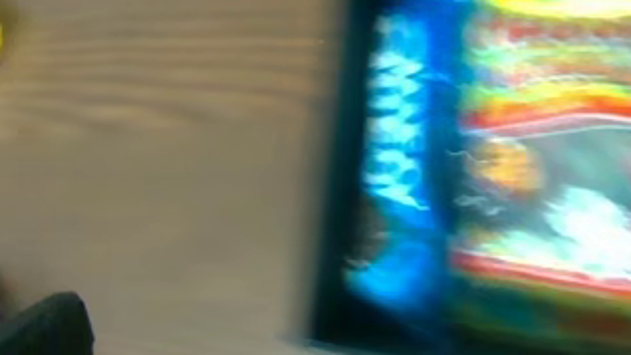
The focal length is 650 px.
the surface at (x=185, y=298) camera distance: 41.4 centimeters.
z offset the surface at (x=94, y=300) from the surface at (x=485, y=131): 14.8 centimeters.
more distant: the surface at (x=10, y=14) or the surface at (x=251, y=248): The surface at (x=10, y=14).
distance camera to the surface at (x=316, y=62): 38.0 centimeters.
lens-to-surface at (x=139, y=280) distance: 43.3 centimeters.
